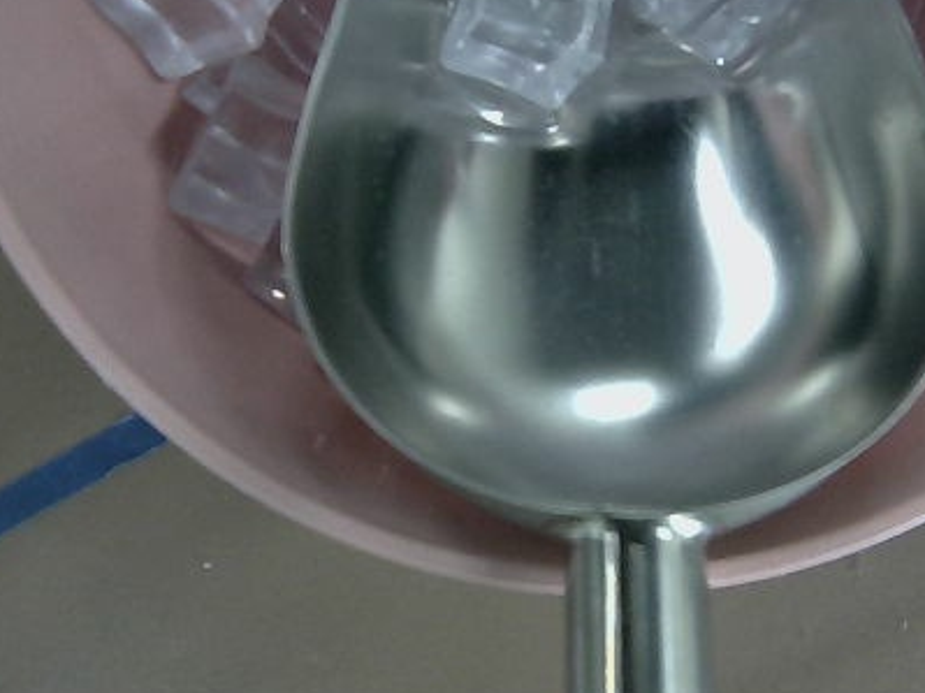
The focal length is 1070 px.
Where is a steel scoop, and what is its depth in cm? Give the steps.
Location: (636, 307)
Opposite edges: (315, 353), (912, 397)
Size in the image = sqrt((912 - 315)**2 + (397 - 353)**2) = 599 px
True size ~ 8.6 cm
Distance from the camera = focal length * true size / size in the image = 1070 * 8.6 / 599 = 15.4 cm
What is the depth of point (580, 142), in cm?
16.9
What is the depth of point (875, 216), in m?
0.160
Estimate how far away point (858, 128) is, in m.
0.164
